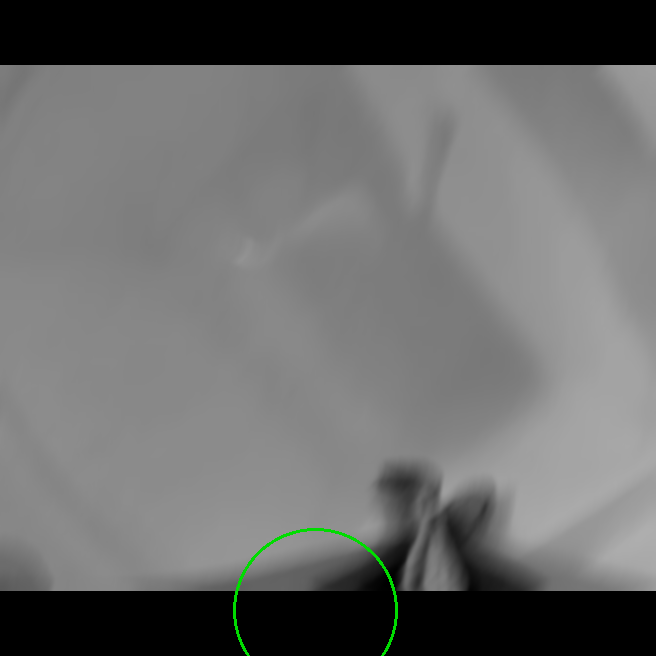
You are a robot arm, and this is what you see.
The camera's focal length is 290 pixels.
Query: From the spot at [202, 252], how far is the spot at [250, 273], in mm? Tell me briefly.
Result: Somewhere around 52 mm.
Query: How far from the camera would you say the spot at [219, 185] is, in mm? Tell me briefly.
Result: Roughly 258 mm.
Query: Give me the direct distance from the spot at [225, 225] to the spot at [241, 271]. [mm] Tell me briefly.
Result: Estimated: 41 mm.
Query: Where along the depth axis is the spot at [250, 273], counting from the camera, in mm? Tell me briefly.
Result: Looks like 256 mm.
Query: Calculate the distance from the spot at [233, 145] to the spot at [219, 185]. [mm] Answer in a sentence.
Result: I'd say 34 mm.
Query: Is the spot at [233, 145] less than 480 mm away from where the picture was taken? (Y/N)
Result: Y
